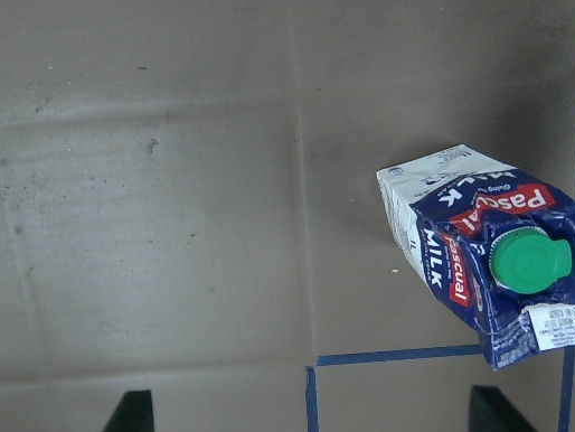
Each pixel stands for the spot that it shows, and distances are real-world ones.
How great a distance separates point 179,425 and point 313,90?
333mm

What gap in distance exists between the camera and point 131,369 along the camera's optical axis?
1.551 feet

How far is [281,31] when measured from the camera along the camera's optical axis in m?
0.400

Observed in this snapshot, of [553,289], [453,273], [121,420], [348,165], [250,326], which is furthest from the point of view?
[250,326]

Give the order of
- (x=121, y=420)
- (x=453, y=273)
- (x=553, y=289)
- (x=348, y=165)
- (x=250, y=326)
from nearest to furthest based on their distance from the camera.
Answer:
(x=121, y=420), (x=553, y=289), (x=453, y=273), (x=348, y=165), (x=250, y=326)

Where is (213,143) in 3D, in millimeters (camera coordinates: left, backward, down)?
(61, -421, -59)

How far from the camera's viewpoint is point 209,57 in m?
0.404

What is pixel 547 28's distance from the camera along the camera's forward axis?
1.331 feet

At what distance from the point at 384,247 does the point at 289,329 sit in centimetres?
11.2

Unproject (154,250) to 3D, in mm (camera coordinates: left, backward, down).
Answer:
(114, -443, 29)

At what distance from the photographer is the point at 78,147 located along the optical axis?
41.8 centimetres

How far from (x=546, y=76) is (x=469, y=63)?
2.47 inches

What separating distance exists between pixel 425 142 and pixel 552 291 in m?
0.189

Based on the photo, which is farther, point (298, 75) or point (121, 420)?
point (298, 75)

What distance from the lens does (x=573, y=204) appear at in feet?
0.840

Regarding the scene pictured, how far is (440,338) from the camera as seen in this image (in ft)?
1.553

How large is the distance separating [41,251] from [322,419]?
0.978 feet

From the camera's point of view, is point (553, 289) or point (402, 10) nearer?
point (553, 289)

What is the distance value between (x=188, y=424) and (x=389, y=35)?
38.9 cm

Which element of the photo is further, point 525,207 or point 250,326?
point 250,326

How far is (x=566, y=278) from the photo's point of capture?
261 mm

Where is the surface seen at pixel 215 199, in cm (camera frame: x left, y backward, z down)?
(6.0, -43.3, -1.4)

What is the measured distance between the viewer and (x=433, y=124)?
0.423m
